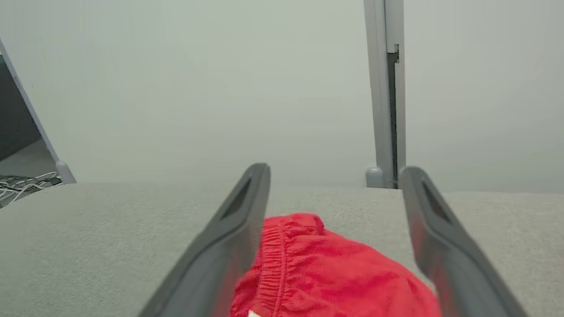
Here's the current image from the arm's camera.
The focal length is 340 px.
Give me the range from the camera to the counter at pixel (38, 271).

The counter at pixel (38, 271) sits about 0.413 metres away.

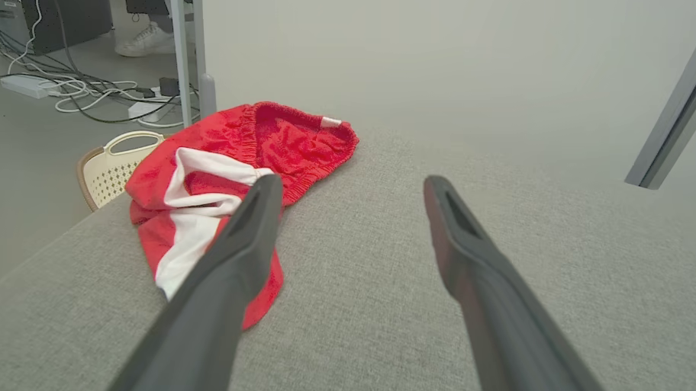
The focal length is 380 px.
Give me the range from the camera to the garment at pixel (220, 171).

The garment at pixel (220, 171) sits about 0.277 metres away.

